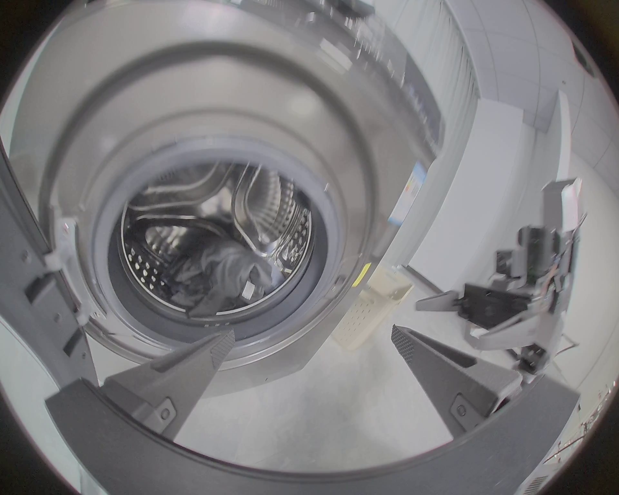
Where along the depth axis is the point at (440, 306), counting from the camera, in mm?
About 174 mm from the camera.
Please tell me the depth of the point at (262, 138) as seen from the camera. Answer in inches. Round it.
The camera is 5 in from the point at (262, 138).
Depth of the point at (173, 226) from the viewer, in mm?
Around 358 mm.
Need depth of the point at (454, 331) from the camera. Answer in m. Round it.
Approximately 1.16 m.
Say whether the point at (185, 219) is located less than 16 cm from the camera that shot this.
no
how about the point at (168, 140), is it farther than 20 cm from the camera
no
